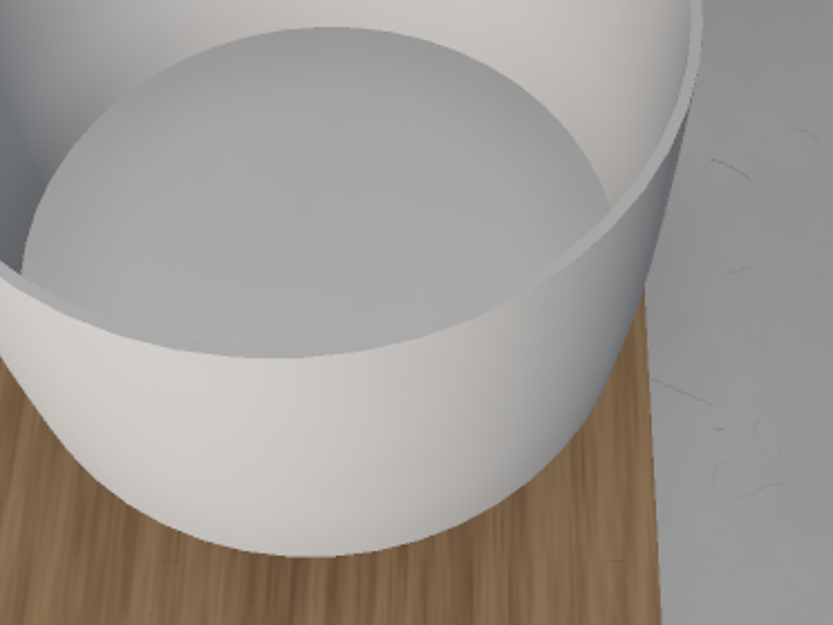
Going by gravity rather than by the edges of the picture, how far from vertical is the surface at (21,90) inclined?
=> 3 degrees.
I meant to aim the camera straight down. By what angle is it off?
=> 28 degrees.
